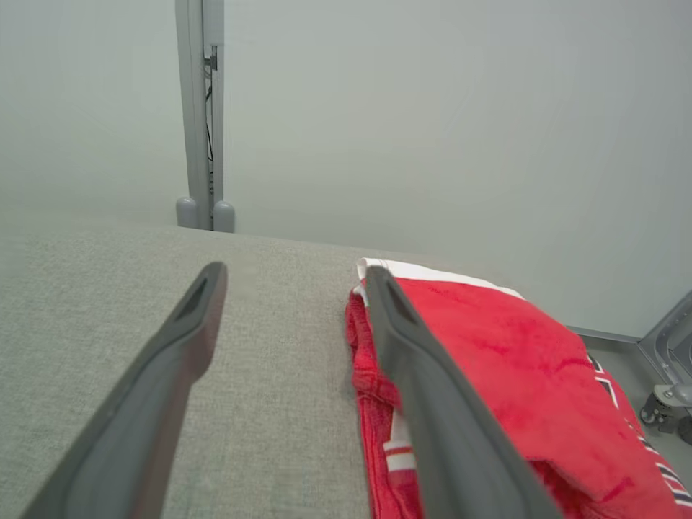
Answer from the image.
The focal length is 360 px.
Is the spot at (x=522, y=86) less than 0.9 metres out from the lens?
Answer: yes
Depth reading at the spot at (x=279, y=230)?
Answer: 0.679 metres
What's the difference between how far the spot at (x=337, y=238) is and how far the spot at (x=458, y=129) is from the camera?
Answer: 0.120 metres
